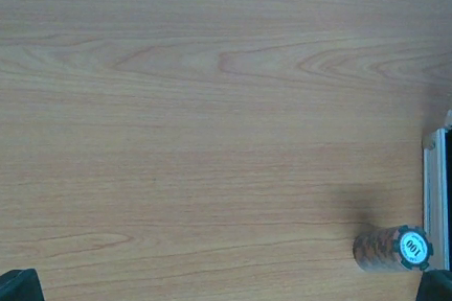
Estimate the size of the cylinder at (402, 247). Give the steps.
Physical size ≈ 7.3 cm
Opposite edges: (353, 250), (431, 246)
Apparent size = sqrt((431 - 353)^2 + (250 - 246)^2) = 78 px
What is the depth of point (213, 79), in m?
0.42
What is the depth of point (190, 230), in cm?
37.0
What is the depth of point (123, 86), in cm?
39.7
